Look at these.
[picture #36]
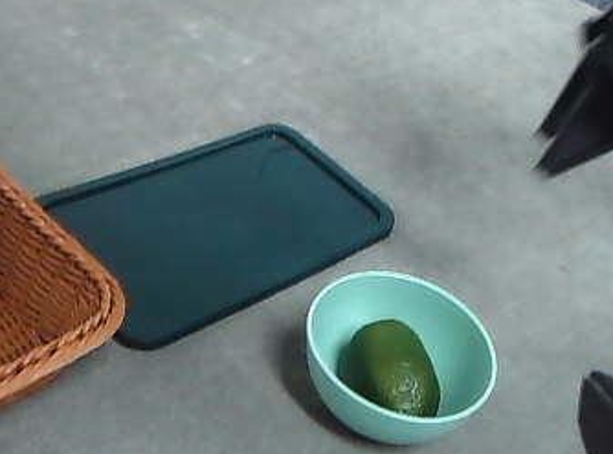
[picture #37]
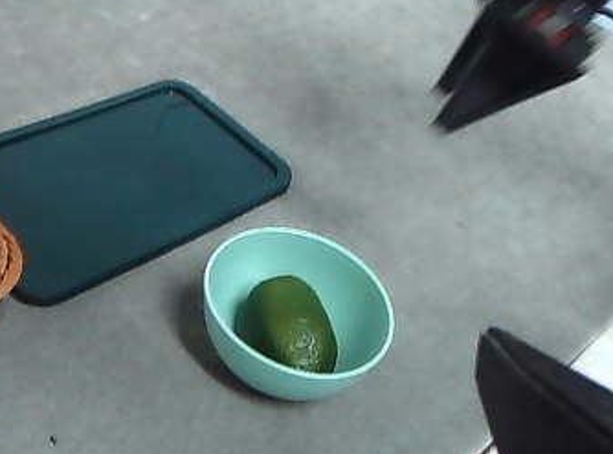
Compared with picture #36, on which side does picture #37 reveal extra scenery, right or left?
right
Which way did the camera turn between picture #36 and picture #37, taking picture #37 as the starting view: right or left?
left
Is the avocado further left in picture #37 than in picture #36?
yes
